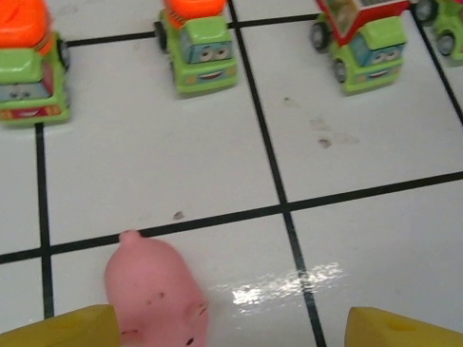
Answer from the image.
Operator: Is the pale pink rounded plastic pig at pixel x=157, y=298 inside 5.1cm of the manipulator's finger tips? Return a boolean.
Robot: true
